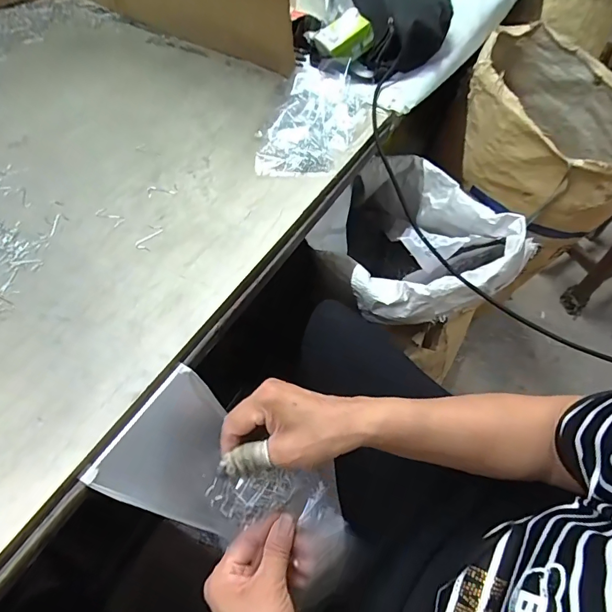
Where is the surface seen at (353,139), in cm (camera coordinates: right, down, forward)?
(6.3, -22.2, 55.8)

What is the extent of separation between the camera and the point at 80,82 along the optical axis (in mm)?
606

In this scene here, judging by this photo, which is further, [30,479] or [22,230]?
[22,230]

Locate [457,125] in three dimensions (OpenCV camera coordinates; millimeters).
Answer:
(327, -389, 902)

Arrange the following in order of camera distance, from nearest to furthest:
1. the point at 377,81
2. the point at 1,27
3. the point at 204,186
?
the point at 204,186 → the point at 377,81 → the point at 1,27

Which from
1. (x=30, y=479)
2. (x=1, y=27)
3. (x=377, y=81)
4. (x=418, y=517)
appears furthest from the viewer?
(x=1, y=27)

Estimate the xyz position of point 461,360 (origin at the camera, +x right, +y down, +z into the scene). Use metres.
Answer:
(0.452, 0.159, 1.215)

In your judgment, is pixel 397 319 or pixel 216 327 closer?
pixel 216 327

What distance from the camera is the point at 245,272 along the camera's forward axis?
0.432 m

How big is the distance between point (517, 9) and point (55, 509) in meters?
1.427

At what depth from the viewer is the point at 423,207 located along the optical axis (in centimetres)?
71.4

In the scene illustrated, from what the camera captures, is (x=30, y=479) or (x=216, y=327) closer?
(x=30, y=479)

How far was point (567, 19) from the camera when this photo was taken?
127.0 centimetres

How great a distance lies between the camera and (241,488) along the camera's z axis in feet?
1.118

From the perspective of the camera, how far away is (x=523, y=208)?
2.637 feet

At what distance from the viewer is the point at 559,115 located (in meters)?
0.950

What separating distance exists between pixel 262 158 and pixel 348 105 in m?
0.162

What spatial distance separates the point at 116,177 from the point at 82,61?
288 mm

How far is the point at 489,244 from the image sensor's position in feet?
2.033

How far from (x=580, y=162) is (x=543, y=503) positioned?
55.0 cm

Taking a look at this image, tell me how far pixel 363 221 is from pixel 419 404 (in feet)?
2.099

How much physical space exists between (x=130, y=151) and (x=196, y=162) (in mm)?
86

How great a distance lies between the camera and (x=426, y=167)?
688mm
